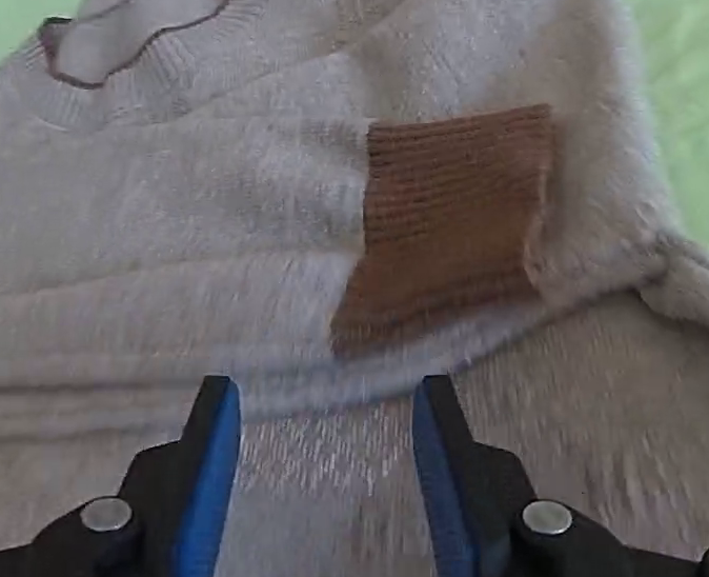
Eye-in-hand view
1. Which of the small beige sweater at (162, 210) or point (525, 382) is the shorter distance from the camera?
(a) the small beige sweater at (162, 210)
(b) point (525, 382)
(b)
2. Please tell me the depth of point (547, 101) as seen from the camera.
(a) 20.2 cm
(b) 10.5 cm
(a)
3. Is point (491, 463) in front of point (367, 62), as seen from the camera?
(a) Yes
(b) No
(a)
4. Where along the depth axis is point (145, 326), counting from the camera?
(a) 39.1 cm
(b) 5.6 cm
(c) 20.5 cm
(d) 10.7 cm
(c)
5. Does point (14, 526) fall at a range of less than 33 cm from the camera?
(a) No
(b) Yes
(b)
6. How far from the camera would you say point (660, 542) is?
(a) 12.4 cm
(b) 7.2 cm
(a)
